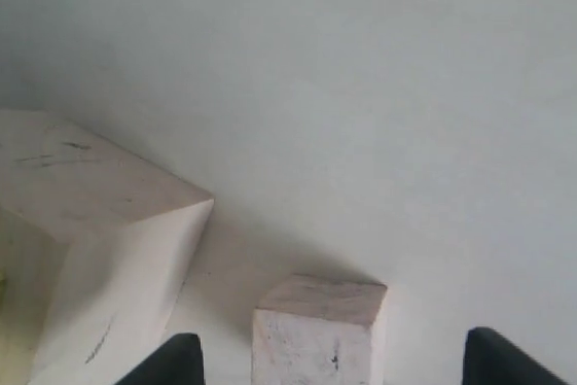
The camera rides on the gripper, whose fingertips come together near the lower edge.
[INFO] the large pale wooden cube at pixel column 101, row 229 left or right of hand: left
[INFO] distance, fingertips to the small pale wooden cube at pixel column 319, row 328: 0.034 metres
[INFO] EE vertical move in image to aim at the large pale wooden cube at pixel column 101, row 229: up
